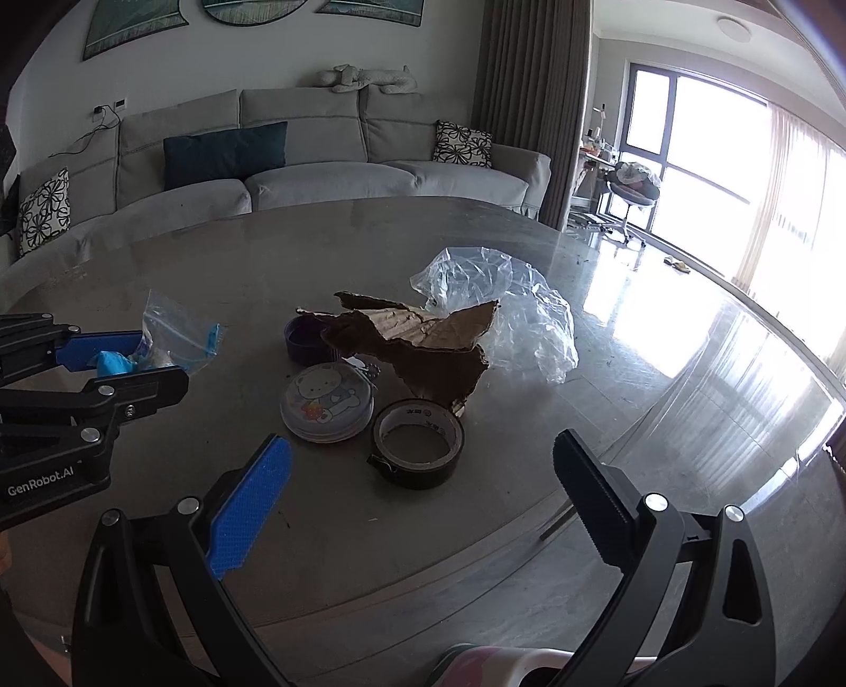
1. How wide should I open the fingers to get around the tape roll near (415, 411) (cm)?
about 4.5 centimeters
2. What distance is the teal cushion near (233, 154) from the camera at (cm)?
about 112.7 centimeters
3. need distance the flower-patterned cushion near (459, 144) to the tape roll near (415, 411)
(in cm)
about 203.9 centimeters
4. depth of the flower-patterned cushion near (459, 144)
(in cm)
about 173.1 centimeters
